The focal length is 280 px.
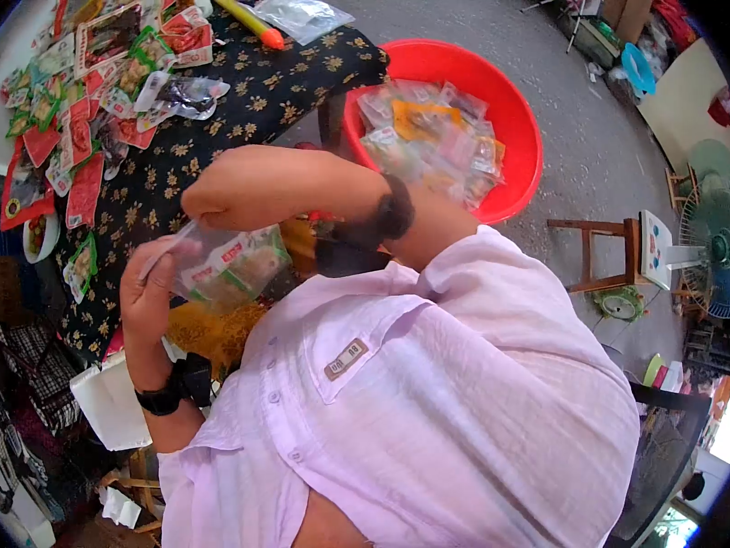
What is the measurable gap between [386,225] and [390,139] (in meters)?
0.669

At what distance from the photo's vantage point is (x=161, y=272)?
0.598ft

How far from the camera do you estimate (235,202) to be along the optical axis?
6.60 inches

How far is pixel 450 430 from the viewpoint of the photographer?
5.13 inches

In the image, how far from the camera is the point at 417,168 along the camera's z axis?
0.763 metres

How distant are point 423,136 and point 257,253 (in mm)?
711

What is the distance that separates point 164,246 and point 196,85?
333mm

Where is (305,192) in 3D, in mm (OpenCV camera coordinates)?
(-38, -52, 172)

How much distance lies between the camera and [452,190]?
2.592ft

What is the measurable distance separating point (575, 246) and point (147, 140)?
1.439 meters

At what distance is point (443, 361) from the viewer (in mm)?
164

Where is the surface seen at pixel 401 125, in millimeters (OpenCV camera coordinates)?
(118, -464, 782)

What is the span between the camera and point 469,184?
32.22 inches

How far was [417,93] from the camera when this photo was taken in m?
0.804

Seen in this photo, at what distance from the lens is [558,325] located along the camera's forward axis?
0.134 meters

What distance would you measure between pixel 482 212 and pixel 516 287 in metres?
0.697

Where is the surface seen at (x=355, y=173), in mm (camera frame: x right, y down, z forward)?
(-6, -72, 190)
